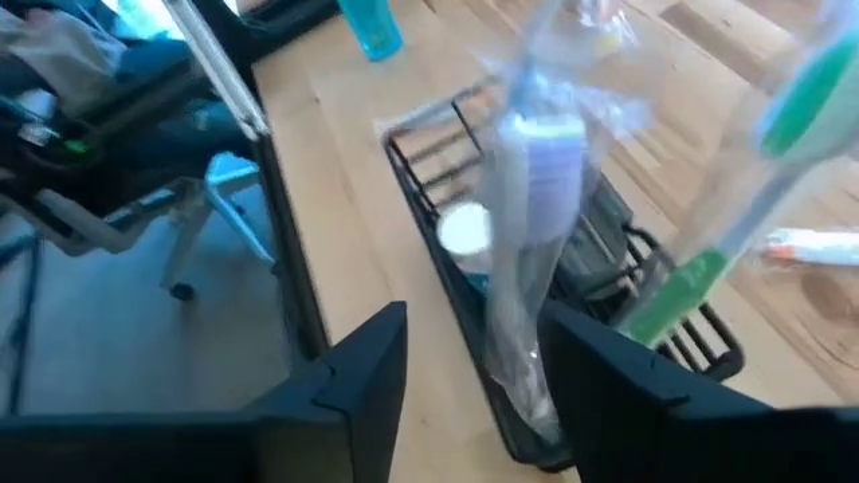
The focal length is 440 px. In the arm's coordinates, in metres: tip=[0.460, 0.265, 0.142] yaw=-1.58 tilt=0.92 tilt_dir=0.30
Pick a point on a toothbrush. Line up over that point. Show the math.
Toothbrush: pixel (810, 125)
Going straight down, the gripper lands at: (561, 399)
Error right in the image ≈ 0.071 m
Error up in the image ≈ 0.020 m
Image right, in the arm's axes = (cos(yaw), sin(yaw)) = (cos(-1.58), sin(-1.58)) = (-0.009, -1.000)
Image up, in the arm's axes = (-sin(yaw), cos(yaw)) = (1.000, -0.009)
Move = error right * image right + error up * image up = 0.071 * (-0.009, -1.000) + 0.020 * (1.000, -0.009) = (0.019, -0.071) m
New position = tip + move = (0.460, 0.265) + (0.019, -0.071) = (0.479, 0.194) m
Length of the move = sqrt(0.019^2 + (-0.071)^2) = 0.073 m
Lined up to begin with (within 0.02 m)? 0.073 >= 0.02, so no
